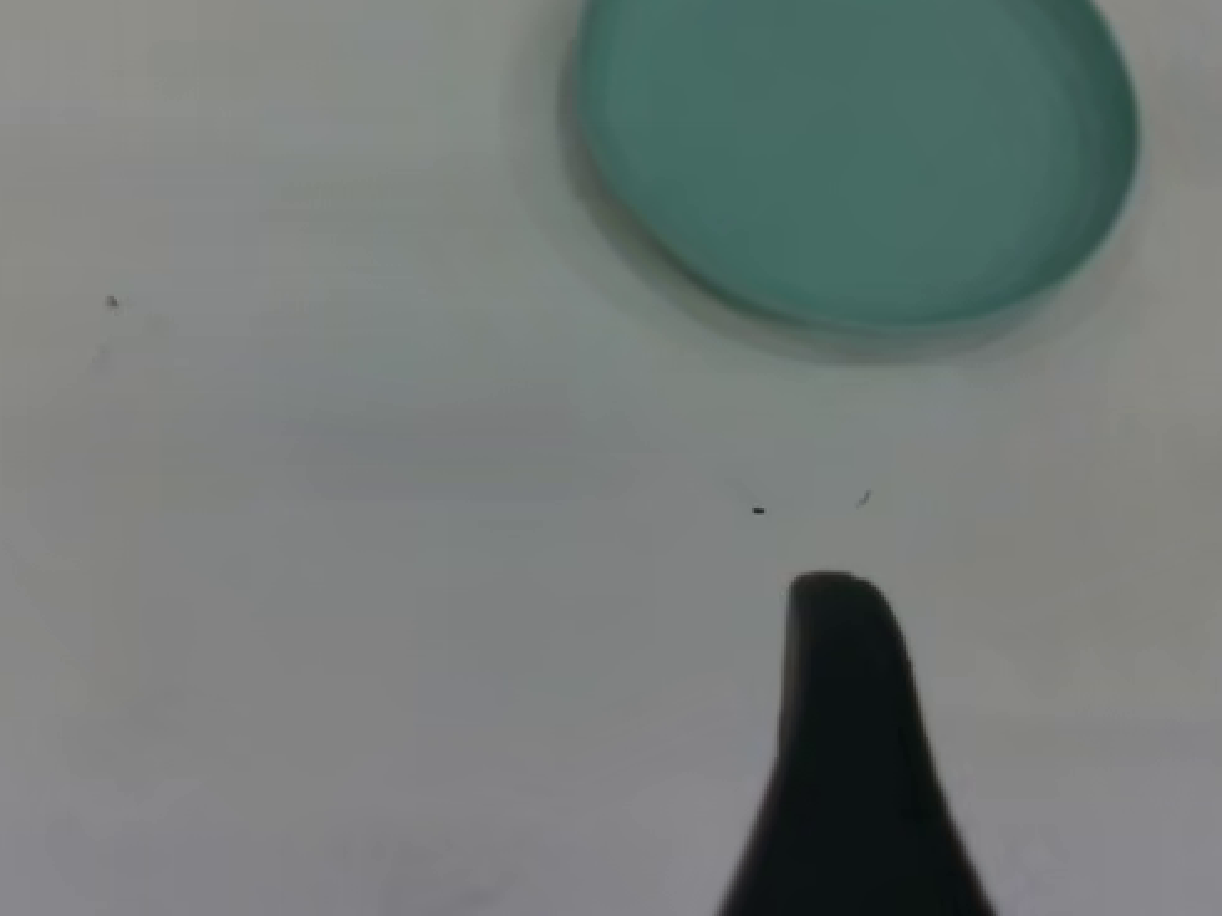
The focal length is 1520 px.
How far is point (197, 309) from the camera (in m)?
0.475
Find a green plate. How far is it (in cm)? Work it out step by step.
Pixel: (857, 100)
Edge pixels: (578, 98), (1133, 98)
Span in the image = 1133 - 578 = 555 px
Real span ≈ 19.6 cm
Distance from the camera = focal length * real span / span in the image = 1520 * 19.6 / 555 = 53.7 cm
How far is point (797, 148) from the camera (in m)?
0.529
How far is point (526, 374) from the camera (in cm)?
47.8
